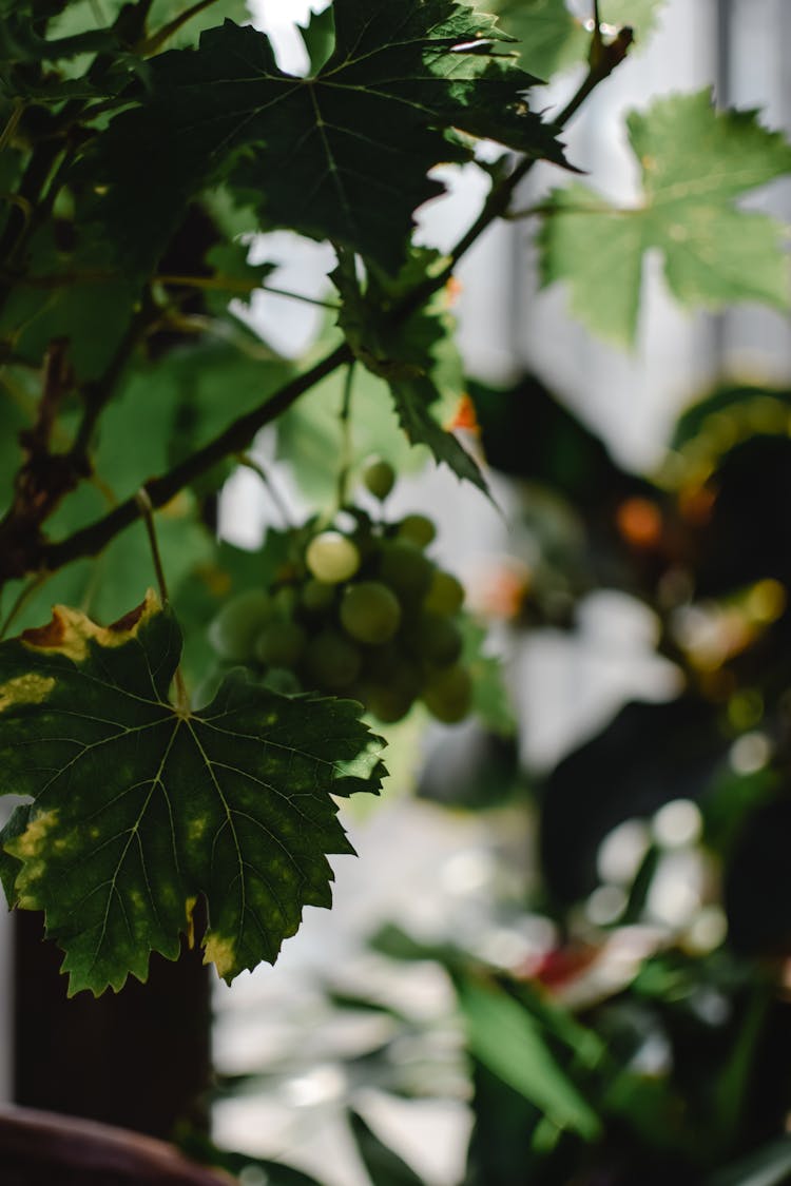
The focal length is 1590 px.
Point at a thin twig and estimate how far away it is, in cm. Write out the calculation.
Position in the image: (315, 371)
Endpoints: (50, 566), (629, 44)
Size in pixels = sqrt((629 - 50)^2 + (566 - 44)^2) = 780 px
Actual size: about 17.0 cm
Depth = focal length * actual size / size in pixels = 1590 * 17.0 / 780 = 34.7 cm
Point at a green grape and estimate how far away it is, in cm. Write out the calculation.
Position in the image: (240, 624)
Endpoints: (219, 655), (264, 590)
Size in pixels = sqrt((264 - 219)^2 + (655 - 590)^2) = 79 px
Actual size: about 1.9 cm
Depth = focal length * actual size / size in pixels = 1590 * 1.9 / 79 = 38.2 cm
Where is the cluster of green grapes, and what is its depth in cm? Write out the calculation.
Position in the image: (359, 618)
Endpoints: (226, 604), (460, 629)
Size in pixels = sqrt((460 - 226)^2 + (629 - 604)^2) = 235 px
Actual size: about 5.8 cm
Depth = focal length * actual size / size in pixels = 1590 * 5.8 / 235 = 39.2 cm
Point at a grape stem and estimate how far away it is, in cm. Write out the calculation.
Position in the image: (162, 588)
Endpoints: (141, 486), (187, 714)
Size in pixels = sqrt((187 - 141)^2 + (714 - 486)^2) = 233 px
Actual size: about 5.0 cm
Depth = focal length * actual size / size in pixels = 1590 * 5.0 / 233 = 34.1 cm
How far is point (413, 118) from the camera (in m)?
0.294
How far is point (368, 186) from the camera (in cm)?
28.1
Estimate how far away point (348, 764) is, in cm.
31.4
